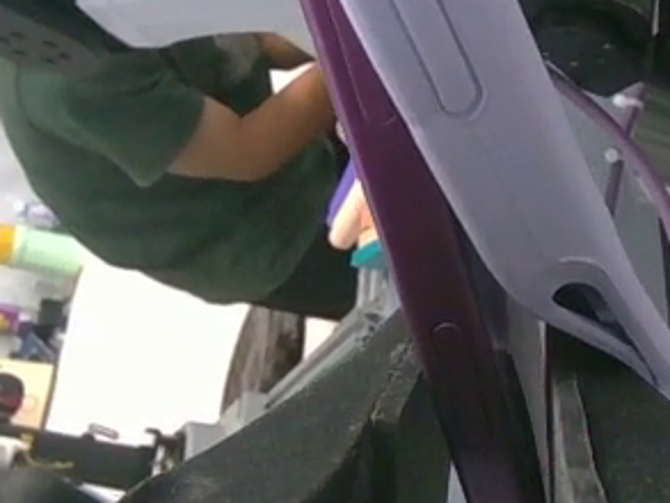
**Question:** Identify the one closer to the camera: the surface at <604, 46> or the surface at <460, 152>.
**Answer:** The surface at <460, 152>

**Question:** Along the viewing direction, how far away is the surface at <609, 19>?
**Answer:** 38.1 cm

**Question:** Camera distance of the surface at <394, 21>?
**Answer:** 8.4 cm

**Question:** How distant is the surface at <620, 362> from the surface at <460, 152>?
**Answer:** 3.1 cm

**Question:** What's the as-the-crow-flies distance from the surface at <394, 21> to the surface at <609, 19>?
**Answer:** 32.3 cm

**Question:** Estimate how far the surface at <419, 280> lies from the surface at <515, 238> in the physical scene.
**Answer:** 1.2 cm

